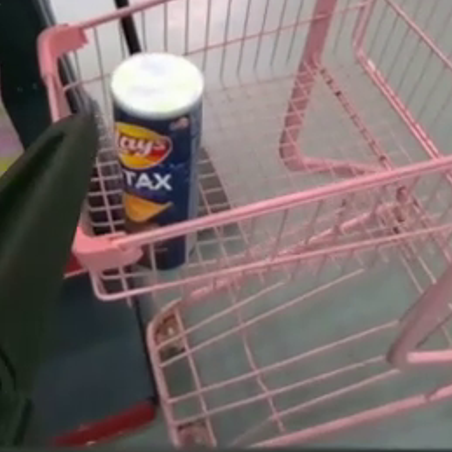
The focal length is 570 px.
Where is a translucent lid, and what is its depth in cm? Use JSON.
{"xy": [157, 82], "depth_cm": 40.8}
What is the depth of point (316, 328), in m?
1.118
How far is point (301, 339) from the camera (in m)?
1.106
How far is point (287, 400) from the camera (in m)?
1.024
